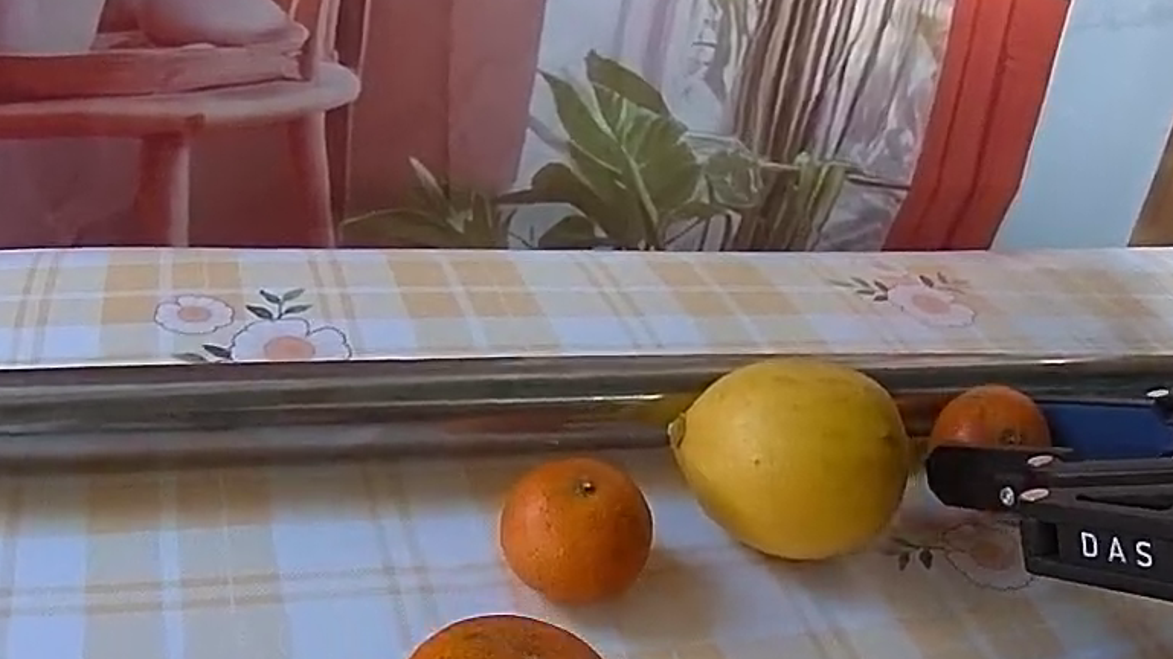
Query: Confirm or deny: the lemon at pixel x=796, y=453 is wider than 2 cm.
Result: Yes
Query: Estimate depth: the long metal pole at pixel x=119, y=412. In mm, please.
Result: About 293 mm
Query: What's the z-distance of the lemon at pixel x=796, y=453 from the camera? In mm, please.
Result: About 285 mm
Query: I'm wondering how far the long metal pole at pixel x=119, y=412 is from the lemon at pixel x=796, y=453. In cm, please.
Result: About 17.7 cm
